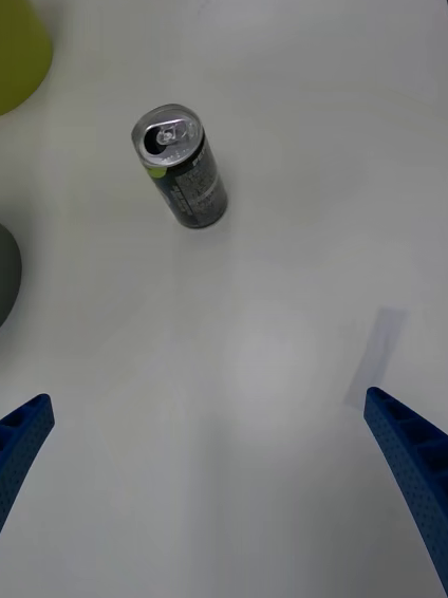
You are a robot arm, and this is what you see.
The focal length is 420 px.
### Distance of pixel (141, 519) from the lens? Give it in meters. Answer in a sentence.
I'd estimate 0.326 meters.

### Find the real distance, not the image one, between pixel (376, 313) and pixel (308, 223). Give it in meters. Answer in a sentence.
The distance is about 0.096 meters.

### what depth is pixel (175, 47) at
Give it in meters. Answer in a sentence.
That's 0.447 meters.

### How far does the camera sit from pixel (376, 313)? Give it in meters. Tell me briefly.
Depth: 0.334 meters.

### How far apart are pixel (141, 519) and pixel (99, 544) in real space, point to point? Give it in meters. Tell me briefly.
~0.039 meters

